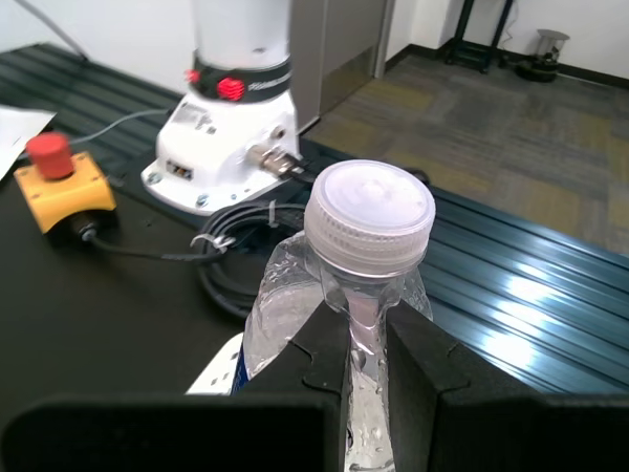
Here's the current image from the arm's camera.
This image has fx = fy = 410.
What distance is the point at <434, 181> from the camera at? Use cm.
210.9 centimeters
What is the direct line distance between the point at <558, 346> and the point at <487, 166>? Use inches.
81.2 inches
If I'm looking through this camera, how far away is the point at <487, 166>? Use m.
2.257 meters
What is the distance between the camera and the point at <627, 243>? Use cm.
185.4 centimeters
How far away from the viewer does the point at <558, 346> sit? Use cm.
39.4 centimeters
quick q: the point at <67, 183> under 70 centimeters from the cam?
Yes
